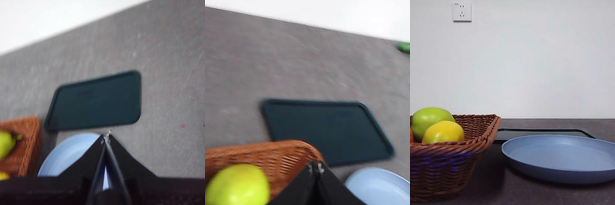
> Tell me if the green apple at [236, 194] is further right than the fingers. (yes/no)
no
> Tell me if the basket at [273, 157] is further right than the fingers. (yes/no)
no
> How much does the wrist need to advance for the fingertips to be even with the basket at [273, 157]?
about 0.246 meters
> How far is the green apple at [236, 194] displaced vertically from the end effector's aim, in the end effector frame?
down by 0.119 meters
